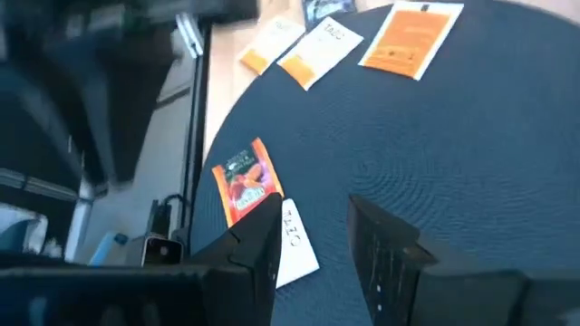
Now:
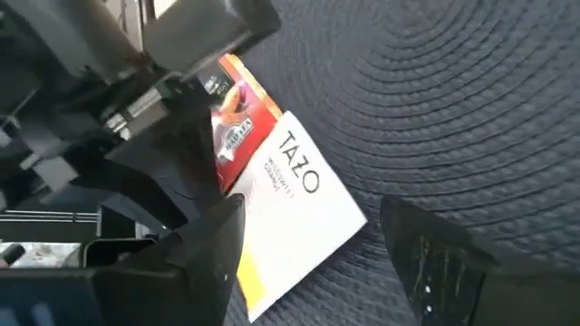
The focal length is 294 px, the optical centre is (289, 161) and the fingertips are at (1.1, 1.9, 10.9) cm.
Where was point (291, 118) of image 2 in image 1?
[291, 203]
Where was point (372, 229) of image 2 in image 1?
[322, 272]
